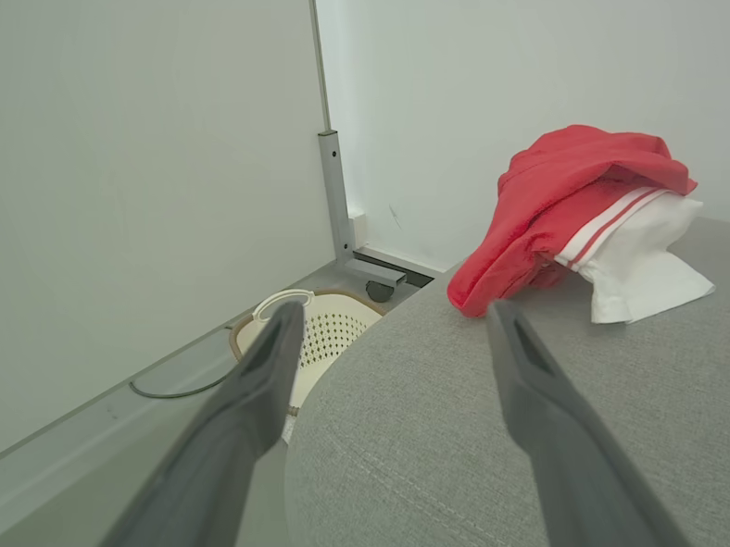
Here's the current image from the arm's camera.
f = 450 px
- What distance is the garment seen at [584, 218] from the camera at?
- 316 millimeters
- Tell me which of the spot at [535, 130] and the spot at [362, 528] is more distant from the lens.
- the spot at [535, 130]
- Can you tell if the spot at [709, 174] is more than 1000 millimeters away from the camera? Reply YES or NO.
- NO
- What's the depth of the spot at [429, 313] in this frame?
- 395 millimeters
